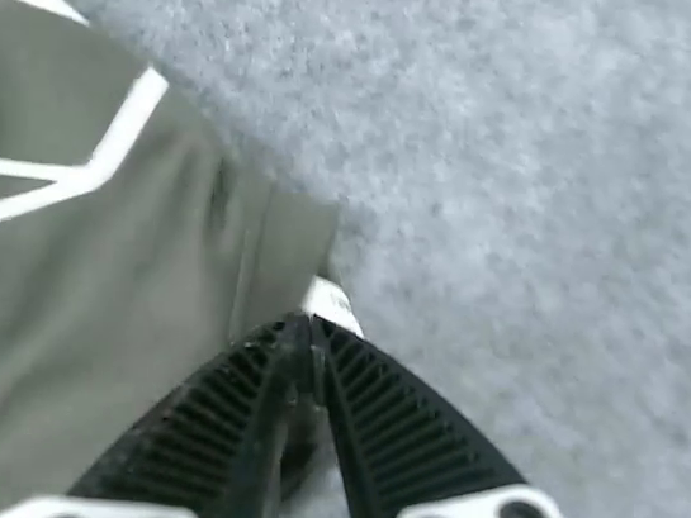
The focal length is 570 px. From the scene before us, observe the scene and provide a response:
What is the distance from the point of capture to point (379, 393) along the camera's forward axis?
10.5 centimetres

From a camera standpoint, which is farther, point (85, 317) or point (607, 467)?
point (607, 467)

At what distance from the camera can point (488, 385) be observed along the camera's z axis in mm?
188

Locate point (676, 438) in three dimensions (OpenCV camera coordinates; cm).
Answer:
(11.9, 6.5, 20.8)

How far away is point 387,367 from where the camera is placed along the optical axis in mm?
112

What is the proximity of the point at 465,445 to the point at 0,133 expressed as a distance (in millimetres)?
123

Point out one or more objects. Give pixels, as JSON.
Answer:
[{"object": "small white tag", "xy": [331, 302]}]

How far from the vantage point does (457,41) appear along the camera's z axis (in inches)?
6.19

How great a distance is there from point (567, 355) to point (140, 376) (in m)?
0.133

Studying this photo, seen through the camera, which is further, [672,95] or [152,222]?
[672,95]

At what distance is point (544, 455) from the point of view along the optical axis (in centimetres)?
20.0

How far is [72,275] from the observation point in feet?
0.472

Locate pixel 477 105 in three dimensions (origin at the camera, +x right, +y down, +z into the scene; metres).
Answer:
(0.037, -0.044, 0.163)

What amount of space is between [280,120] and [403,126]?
34 millimetres

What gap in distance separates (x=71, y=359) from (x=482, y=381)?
12.2 centimetres

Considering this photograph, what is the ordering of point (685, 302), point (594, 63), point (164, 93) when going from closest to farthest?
point (164, 93) < point (594, 63) < point (685, 302)

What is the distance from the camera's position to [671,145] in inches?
6.97

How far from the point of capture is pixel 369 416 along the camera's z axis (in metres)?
0.100
